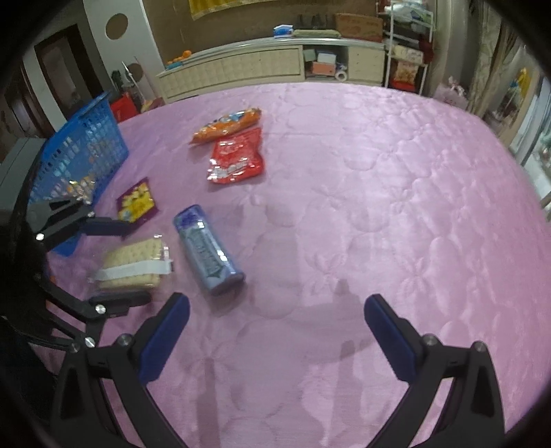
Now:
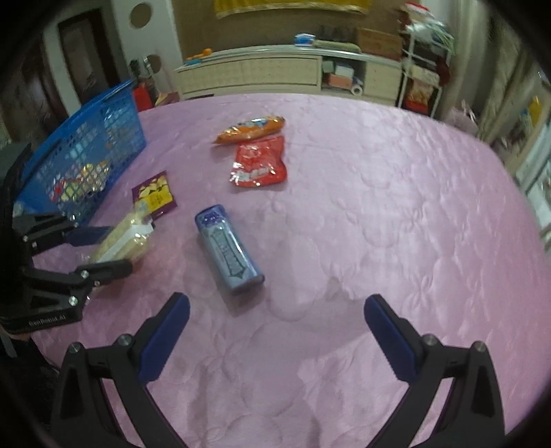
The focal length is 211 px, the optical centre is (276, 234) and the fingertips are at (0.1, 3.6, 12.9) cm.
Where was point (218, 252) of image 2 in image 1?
[195, 253]
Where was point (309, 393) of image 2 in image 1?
[301, 393]
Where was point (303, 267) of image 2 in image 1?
[285, 260]
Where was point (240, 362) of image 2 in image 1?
[228, 363]
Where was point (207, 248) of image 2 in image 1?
[187, 251]
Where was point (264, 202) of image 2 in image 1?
[242, 197]
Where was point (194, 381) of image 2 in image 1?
[185, 384]
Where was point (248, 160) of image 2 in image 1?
[226, 156]
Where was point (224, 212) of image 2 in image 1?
[201, 211]
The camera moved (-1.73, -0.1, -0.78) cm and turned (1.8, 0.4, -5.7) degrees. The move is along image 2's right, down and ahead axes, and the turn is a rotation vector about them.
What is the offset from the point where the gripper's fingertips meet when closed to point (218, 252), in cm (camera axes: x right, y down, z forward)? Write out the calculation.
Same point in image 1: (195, 253)
Lens distortion: too large to triangulate
Depth by eye ≈ 15.3 cm
Right of the camera = (x − centre x) × depth ÷ focal length = (218 − 276) × 15.3 ÷ 211 = -4.2 cm
Down from the camera = (y − centre y) × depth ÷ focal length = (252 − 234) × 15.3 ÷ 211 = 1.3 cm
From the fingertips = (right, down, depth) − fingertips = (-4.2, 1.3, 15.3) − (0.1, 3.6, 12.9) = (-4.3, -2.3, 2.4) cm
Between the fingers? no
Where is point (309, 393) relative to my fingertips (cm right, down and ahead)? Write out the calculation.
Same point in image 1: (301, 393)
Lens distortion: too large to triangulate
Depth by eye ≈ 11.0 cm
Right of the camera ≈ 2.2 cm
Down from the camera ≈ 10.6 cm
From the fingertips = (right, down, depth) − fingertips = (2.2, 10.6, 11.0) − (0.1, 3.6, 12.9) = (2.1, 7.0, -1.9) cm
Between the fingers? no
